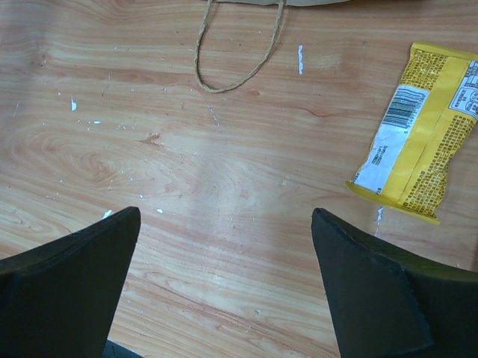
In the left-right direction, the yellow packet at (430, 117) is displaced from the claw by 136 millimeters to the right.
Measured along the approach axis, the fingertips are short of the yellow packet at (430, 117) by 73 millimeters.
